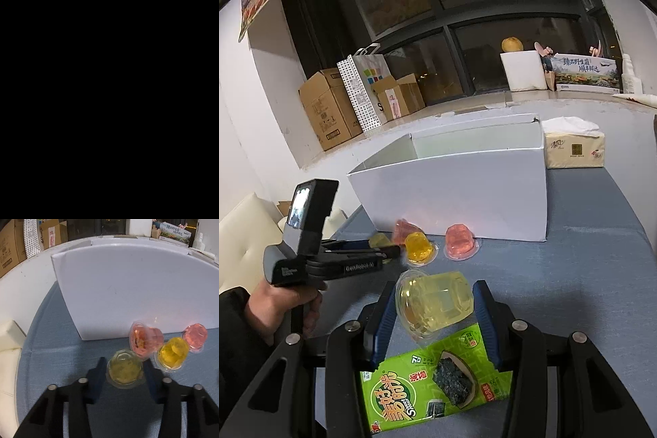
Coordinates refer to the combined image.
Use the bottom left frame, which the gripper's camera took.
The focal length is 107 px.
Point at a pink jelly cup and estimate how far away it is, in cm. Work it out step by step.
Location: (145, 340)
Opposite edges: (129, 336), (160, 347)
Apparent size = √((160 − 129)² + (347 − 336)²) = 33 px
Real size ≈ 3.9 cm
Depth = focal length × real size / apparent size = 107 × 3.9 / 33 = 12.6 cm
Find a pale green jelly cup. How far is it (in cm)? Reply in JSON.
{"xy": [124, 368], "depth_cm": 11.2}
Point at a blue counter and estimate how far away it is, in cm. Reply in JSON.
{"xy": [58, 351], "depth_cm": 13.4}
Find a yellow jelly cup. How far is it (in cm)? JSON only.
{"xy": [173, 353], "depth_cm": 11.4}
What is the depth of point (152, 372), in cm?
9.0
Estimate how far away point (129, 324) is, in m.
0.130
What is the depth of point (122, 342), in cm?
14.9
